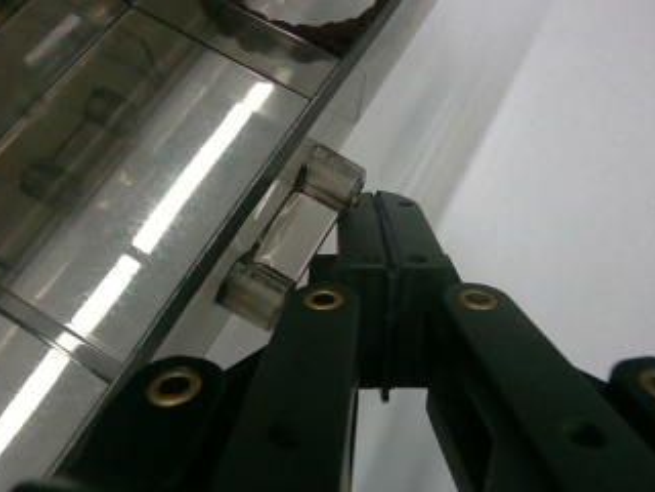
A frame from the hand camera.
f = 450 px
Measure how far the spot at pixel (275, 142) and the spot at pixel (619, 218) are from each other. (in cm) Just the number. Answer: 11.0
depth from camera for the spot at pixel (549, 249)
(in cm) Just the number. Answer: 13.0
Calculate the distance from the spot at pixel (146, 232) to the spot at pixel (246, 183). (in cm) Just the number. Answer: 3.3
Please compute the straight-line distance between the spot at pixel (177, 265) and the spot at pixel (555, 279). (in cm) Just the number. Answer: 10.9
how far away is the spot at pixel (619, 218) from the camera in this shot
(in cm) Just the number. Answer: 13.4
